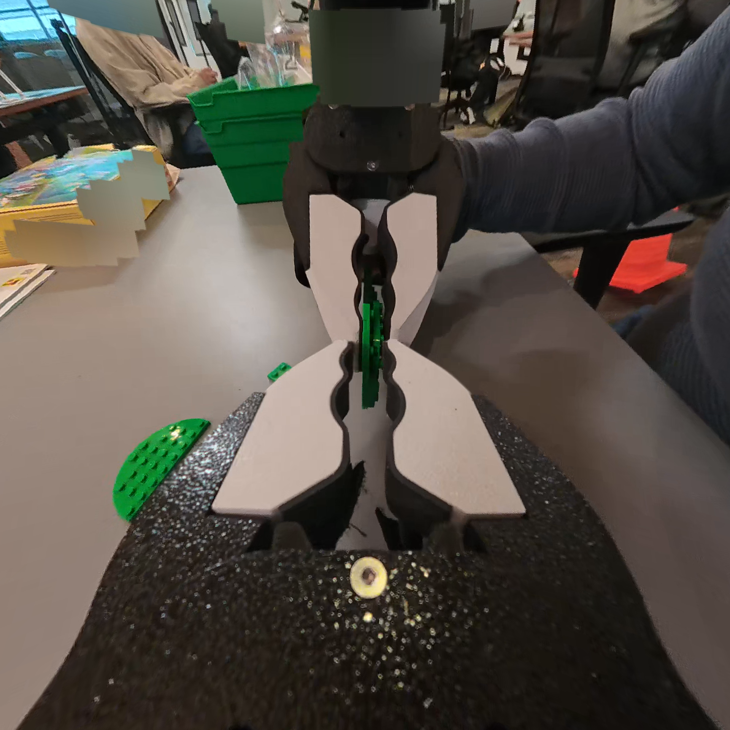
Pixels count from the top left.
<question>How far is the green half-round plate located at (158, 466) from me, looking through this camera? A rough figure will do.</question>
<answer>approx. 18 centimeters</answer>
<question>Compare the depth of the set box located at (57, 181) and the booklet located at (19, 284). Which is farther?</question>
<answer>the set box</answer>
<question>the camera and the grey table located at (158, 316) less than 70 centimeters apart?</question>
<answer>yes</answer>
<question>The point at (500, 187) — depth? A rough figure will do.</question>
<answer>approx. 25 centimeters</answer>
